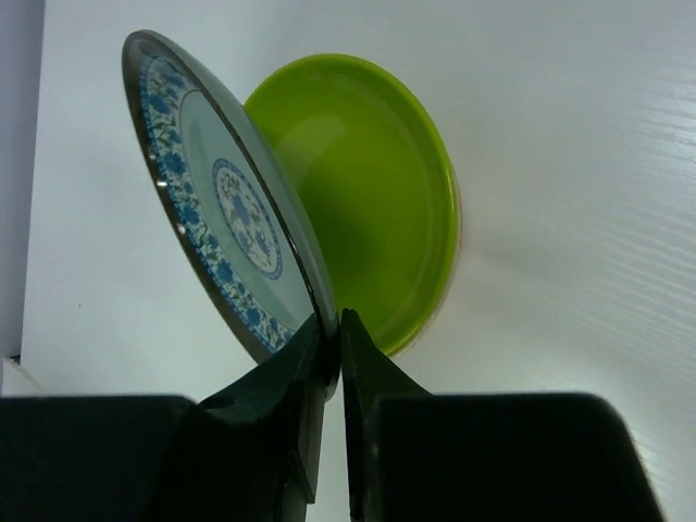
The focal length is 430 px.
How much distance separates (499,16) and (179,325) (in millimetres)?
297

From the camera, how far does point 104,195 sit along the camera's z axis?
37.4 centimetres

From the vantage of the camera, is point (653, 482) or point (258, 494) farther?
point (653, 482)

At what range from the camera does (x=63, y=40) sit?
0.381 m

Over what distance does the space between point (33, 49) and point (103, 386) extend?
0.333 m

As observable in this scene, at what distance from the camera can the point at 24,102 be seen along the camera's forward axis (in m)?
0.423

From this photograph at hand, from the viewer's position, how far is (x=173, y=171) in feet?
0.659

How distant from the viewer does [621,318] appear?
18.2 centimetres

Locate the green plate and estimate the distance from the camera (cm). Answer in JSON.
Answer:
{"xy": [381, 196], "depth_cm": 22.1}

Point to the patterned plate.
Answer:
(234, 212)

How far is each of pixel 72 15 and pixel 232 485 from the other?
0.468 metres

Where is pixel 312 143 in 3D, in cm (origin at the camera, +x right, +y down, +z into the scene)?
(-2.1, -6.7, 23.9)

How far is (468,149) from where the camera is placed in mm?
208

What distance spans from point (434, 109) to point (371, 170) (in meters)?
0.043

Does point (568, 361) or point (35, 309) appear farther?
point (35, 309)

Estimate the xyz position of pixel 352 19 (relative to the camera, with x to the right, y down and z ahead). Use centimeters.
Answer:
(0.1, -13.3, 23.2)

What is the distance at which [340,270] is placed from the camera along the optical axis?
23.8 cm

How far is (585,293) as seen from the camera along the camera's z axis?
7.40 inches

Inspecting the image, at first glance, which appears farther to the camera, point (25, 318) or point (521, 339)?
point (25, 318)
